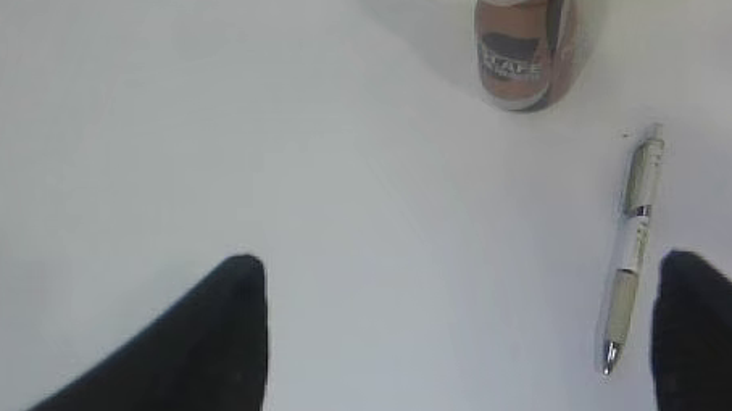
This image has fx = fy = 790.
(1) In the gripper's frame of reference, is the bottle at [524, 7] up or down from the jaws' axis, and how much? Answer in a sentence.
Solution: Go 2.6 cm down.
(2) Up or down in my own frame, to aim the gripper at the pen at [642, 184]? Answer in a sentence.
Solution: The gripper should go down.
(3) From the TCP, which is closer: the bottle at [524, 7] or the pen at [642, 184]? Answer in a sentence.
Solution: The answer is the bottle.
